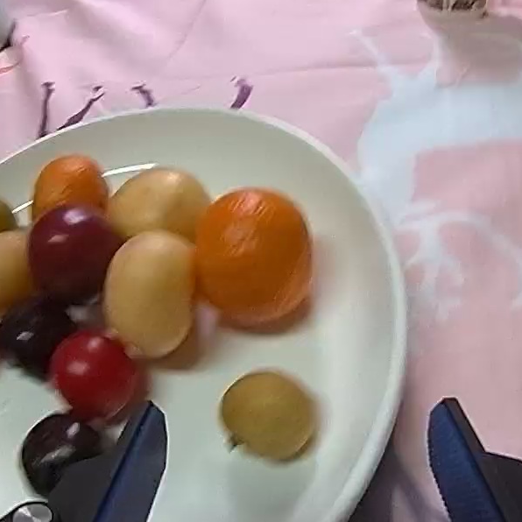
Determine the physical width of the small greenish-brown fruit at pixel (265, 412).
A) 3.0 centimetres B) 1.7 centimetres
=> A
Along the viewing direction, how far away is the pale yellow fruit at pixel (149, 289)?
A) 5.6 centimetres B) 16.8 centimetres C) 9.7 centimetres D) 29.1 centimetres
=> B
